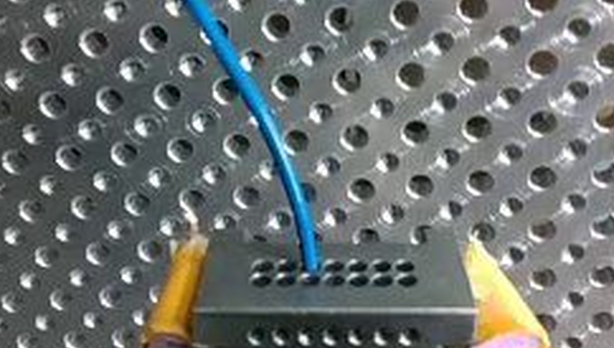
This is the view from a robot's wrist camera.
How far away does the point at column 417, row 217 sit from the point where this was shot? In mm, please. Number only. 264
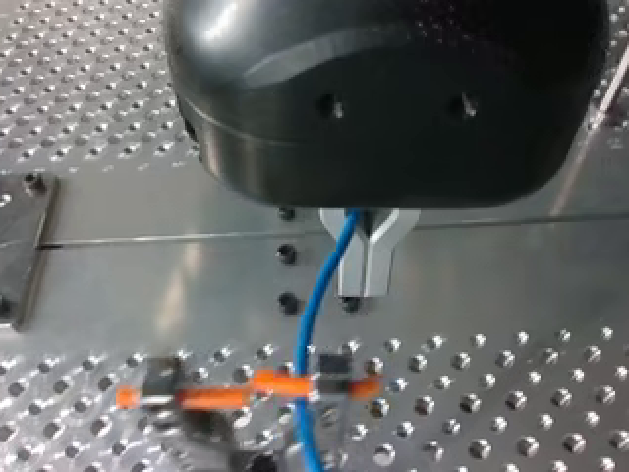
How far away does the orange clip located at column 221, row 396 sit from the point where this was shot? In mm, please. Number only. 95
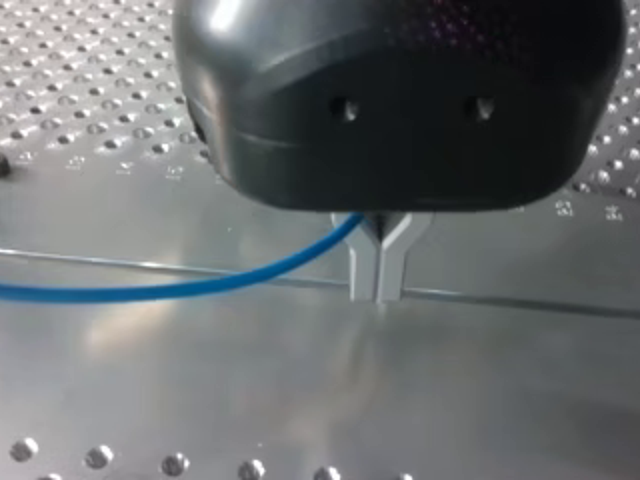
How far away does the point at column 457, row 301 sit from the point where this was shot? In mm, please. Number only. 208
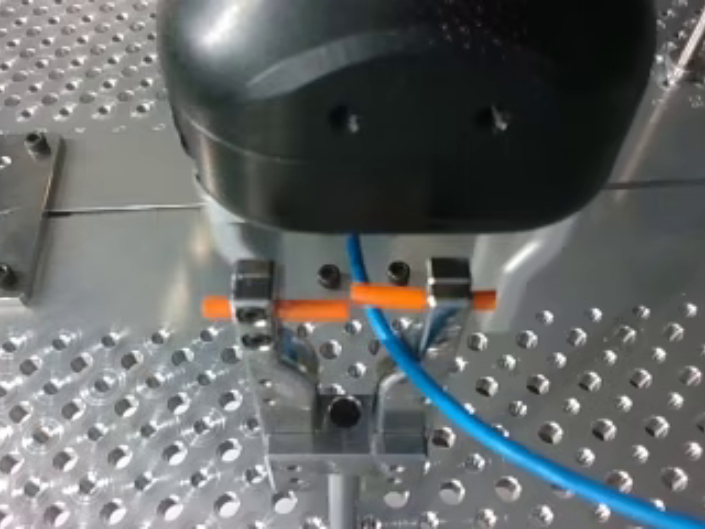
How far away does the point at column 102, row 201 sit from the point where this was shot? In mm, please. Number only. 316
